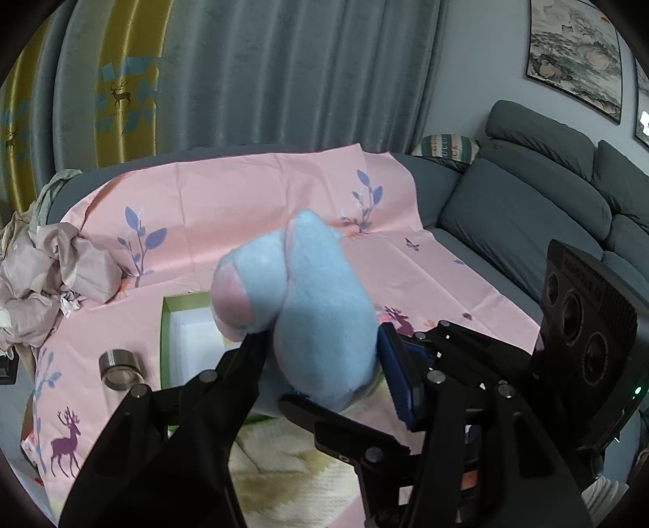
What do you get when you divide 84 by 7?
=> Dividing 84 by 7 gives 12.
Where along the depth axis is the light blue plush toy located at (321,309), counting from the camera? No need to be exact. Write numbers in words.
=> four inches
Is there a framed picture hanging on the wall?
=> Yes, there is.
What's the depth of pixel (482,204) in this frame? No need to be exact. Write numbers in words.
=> thirty-one inches
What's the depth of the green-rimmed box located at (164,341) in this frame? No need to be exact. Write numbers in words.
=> ten inches
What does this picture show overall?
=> Black robotic gripper arms are in front of a light blue plush item, with a sofa partly covered by a pink printed cloth behind it.
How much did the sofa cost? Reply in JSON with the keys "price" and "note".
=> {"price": null, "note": "The photo can't show what the sofa cost."}
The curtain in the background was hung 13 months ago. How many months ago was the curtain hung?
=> The curtain was hung 13 months ago.
